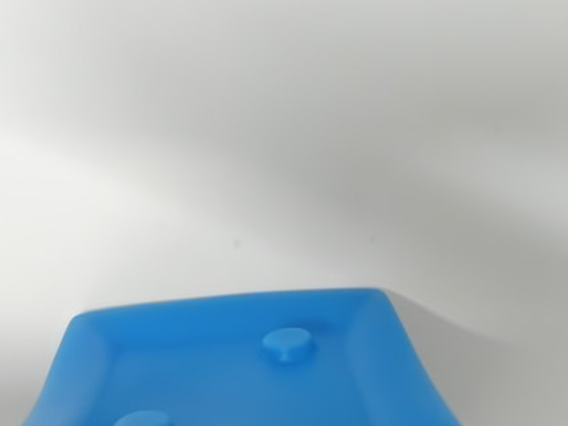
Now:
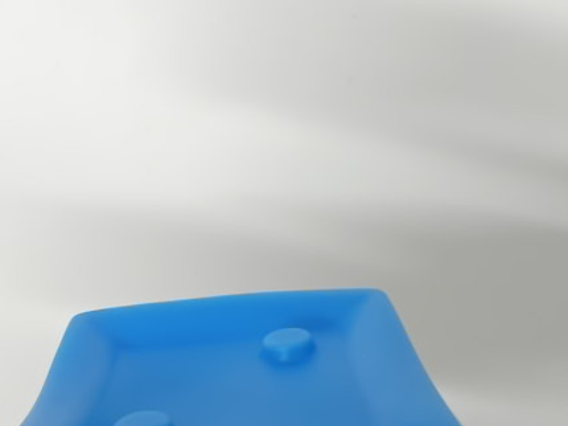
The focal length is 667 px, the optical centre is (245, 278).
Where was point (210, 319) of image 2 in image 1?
moved
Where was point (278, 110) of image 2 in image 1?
out of view
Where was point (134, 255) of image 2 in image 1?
out of view
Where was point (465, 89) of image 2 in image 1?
out of view
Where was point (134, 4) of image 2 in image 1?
out of view
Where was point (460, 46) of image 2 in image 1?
out of view
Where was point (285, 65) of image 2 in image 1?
out of view
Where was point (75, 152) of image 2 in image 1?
out of view
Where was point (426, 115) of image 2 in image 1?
out of view
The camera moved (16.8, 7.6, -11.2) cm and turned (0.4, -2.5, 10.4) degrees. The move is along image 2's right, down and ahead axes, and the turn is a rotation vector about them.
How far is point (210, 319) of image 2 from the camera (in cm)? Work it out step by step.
Match in image 1: it moved, so can't triangulate
Depth by eye ≈ 10.8 cm
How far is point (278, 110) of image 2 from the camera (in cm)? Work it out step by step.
Match in image 1: out of view, so can't triangulate
Depth by eye ≈ 23.0 cm
